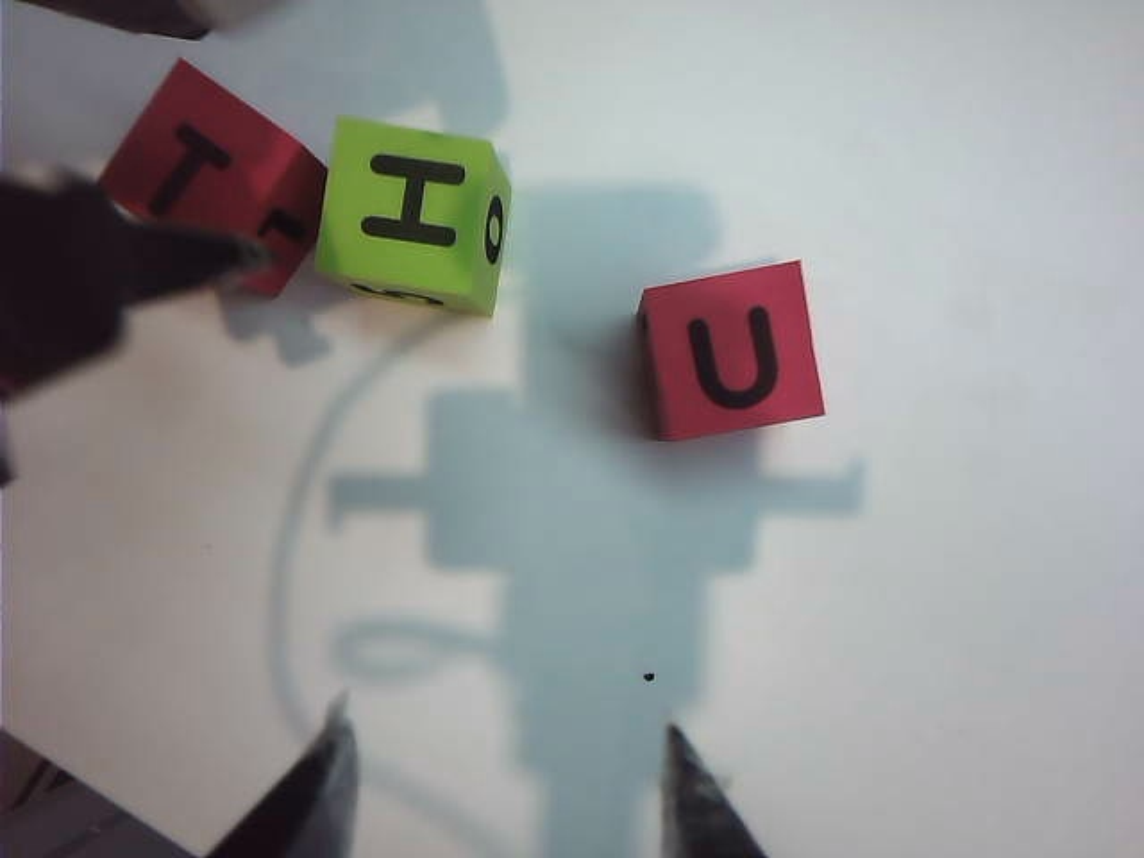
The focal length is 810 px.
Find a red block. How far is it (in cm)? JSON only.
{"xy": [728, 344], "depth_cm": 25.8}
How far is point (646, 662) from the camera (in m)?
0.31
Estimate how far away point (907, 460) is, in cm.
30.8
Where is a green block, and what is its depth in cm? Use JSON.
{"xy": [415, 213], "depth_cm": 26.2}
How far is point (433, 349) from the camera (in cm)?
31.2
